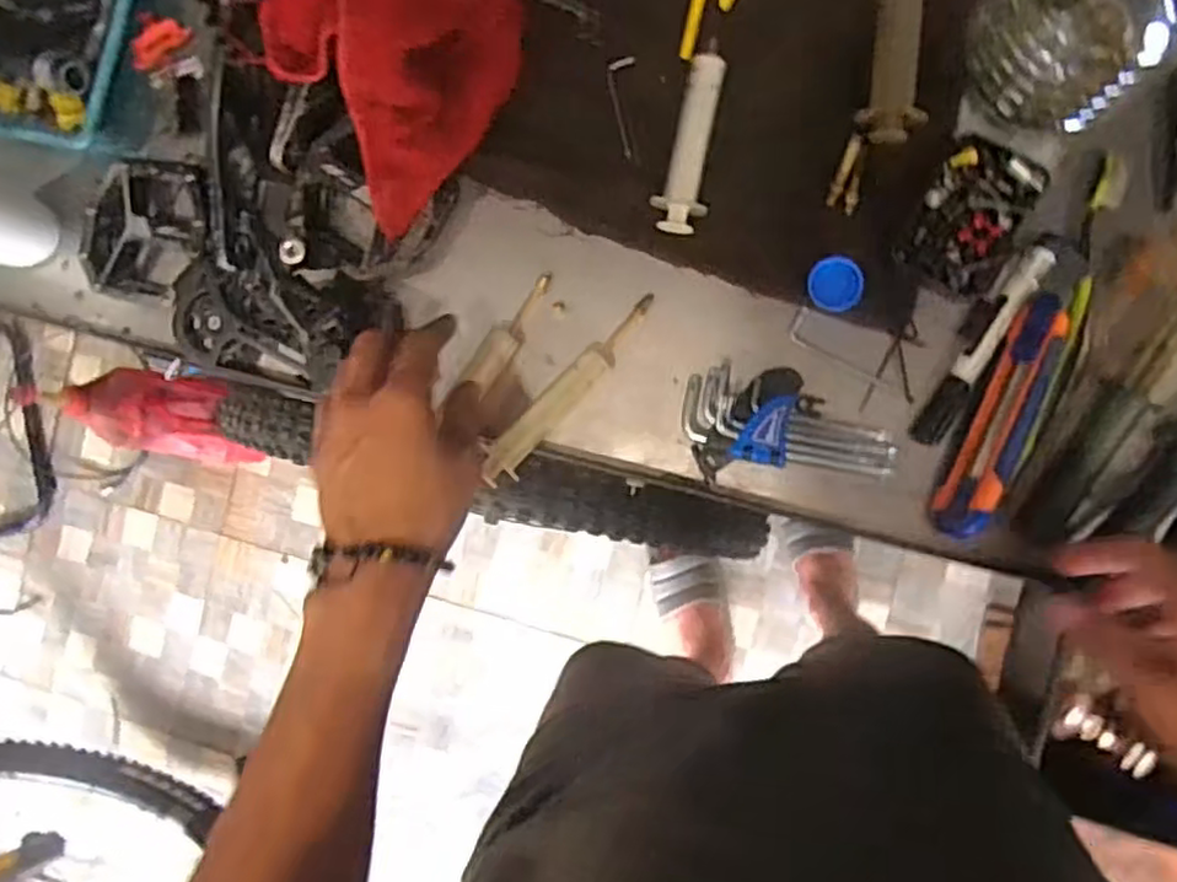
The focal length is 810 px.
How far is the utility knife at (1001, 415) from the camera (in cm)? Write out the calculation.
Edge pixels: (1061, 302), (950, 536)
Actual size across the line of sight ~ 15.2 cm
Size in the image = sqrt((1061 - 950)**2 + (536 - 302)**2) = 259 px
Distance = focal length * actual size / size in the image = 810 * 15.2 / 259 = 47.5 cm
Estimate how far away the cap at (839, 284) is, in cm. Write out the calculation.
Edge pixels: (835, 255), (835, 314)
Actual size across the line of sight ~ 3.7 cm
Size in the image = 314 - 255 = 59 px
Distance = focal length * actual size / size in the image = 810 * 3.7 / 59 = 50.8 cm
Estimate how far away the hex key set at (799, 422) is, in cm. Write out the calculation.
Edge pixels: (685, 437), (885, 432)
Actual size across the line of sight ~ 12.4 cm
Size in the image = sqrt((885 - 685)**2 + (437 - 432)**2) = 200 px
Distance = focal length * actual size / size in the image = 810 * 12.4 / 200 = 50.2 cm
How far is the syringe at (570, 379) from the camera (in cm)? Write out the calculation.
Edge pixels: (653, 294), (485, 483)
Actual size across the line of sight ~ 16.3 cm
Size in the image = sqrt((653 - 485)**2 + (483 - 294)**2) = 253 px
Distance = focal length * actual size / size in the image = 810 * 16.3 / 253 = 52.2 cm
